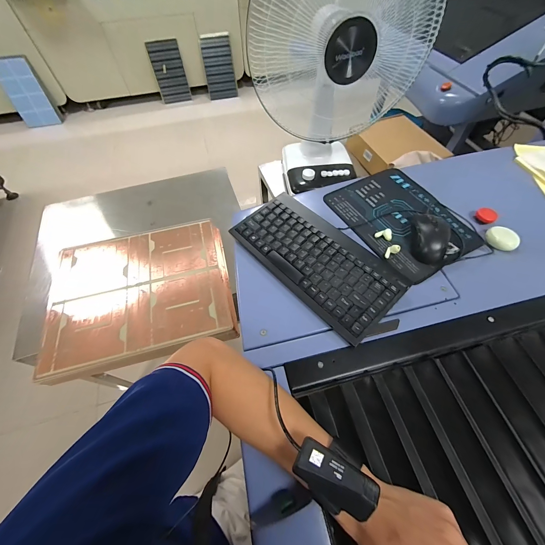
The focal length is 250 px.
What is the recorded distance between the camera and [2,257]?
1648mm

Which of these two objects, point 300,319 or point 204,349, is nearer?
point 204,349

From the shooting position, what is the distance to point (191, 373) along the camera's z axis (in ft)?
0.87

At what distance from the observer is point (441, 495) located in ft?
0.96

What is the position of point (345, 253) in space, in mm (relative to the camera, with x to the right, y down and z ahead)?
(125, -32, 428)

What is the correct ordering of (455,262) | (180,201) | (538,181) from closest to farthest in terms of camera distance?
(455,262) → (538,181) → (180,201)

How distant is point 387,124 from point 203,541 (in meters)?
1.43

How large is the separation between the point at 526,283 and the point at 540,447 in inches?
9.91

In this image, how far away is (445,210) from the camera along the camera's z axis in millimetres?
518

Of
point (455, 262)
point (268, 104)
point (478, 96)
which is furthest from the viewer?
point (268, 104)

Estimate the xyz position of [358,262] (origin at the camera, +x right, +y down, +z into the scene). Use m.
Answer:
(0.142, -0.017, 0.417)

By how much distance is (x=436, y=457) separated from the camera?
30.6cm

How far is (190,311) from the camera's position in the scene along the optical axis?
66.1cm

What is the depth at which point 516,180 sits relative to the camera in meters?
0.56

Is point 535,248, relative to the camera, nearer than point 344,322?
No

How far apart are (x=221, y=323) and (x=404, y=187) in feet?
1.75

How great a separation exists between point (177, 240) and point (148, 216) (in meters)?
0.23

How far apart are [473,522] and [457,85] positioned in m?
1.49

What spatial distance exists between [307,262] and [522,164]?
574mm

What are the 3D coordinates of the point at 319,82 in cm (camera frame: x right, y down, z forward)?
(14.8, -60.2, 79.4)

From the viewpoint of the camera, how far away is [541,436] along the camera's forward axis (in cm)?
30.8

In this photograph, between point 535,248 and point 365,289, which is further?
point 535,248

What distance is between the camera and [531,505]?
0.950ft
